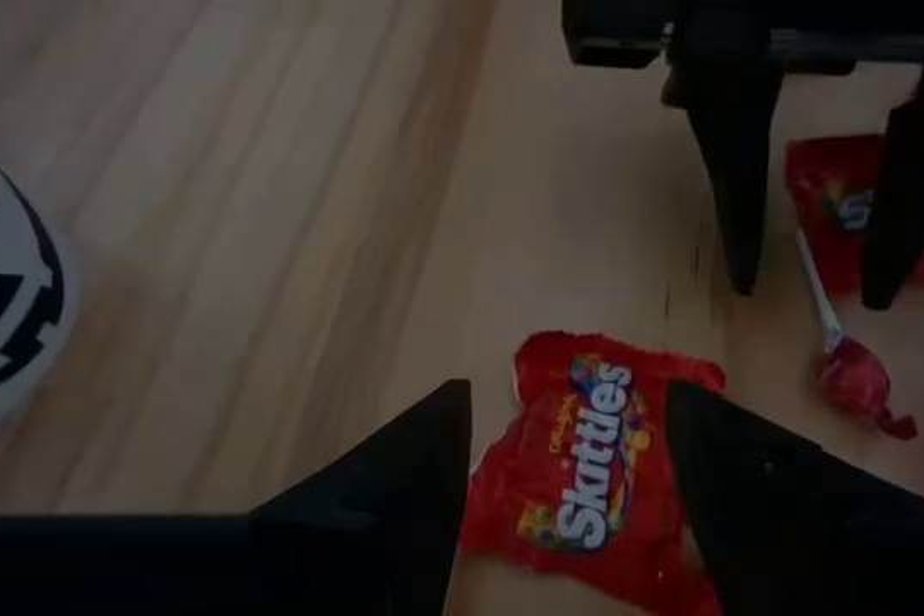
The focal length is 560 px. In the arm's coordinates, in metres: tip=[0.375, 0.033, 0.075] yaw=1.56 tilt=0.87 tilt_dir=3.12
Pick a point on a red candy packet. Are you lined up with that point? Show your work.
Red candy packet: pixel (574, 512)
Going straight down, the gripper lands at: (560, 483)
Gap right in the picture ≈ 0.004 m
Gap up in the picture ≈ -0.008 m
Picture right, in the arm's axes = (cos(yaw), sin(yaw)) = (cos(1.56), sin(1.56)) = (0.011, 1.000)
Picture up, in the arm's axes = (-sin(yaw), cos(yaw)) = (-1.000, 0.011)
Move = gap right × picture right + gap up × picture up = 0.004 × (0.011, 1.000) + (-0.008) × (-1.000, 0.011) = (0.008, 0.004) m
New position = tip + move = (0.375, 0.033) + (0.008, 0.004) = (0.383, 0.037) m
Length of the move = √(0.008² + 0.004²) = 0.009 m
Lined up (within 0.02 m)? 0.009 < 0.02, so yes
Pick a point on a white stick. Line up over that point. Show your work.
White stick: pixel (827, 317)
Going straight down, the gripper lands at: (560, 483)
Gap right in the picture ≈ 0.099 m
Gap up in the picture ≈ 0.060 m
Picture right, in the arm's axes = (cos(yaw), sin(yaw)) = (cos(1.56), sin(1.56)) = (0.011, 1.000)
Picture up, in the arm's axes = (-sin(yaw), cos(yaw)) = (-1.000, 0.011)
Move = gap right × picture right + gap up × picture up = 0.099 × (0.011, 1.000) + 0.060 × (-1.000, 0.011) = (-0.059, 0.100) m
New position = tip + move = (0.375, 0.033) + (-0.059, 0.100) = (0.316, 0.133) m
Length of the move = √((-0.059)² + 0.100²) = 0.116 m
Lined up before moving (within 0.02 m)? 0.116 ≥ 0.02, so no
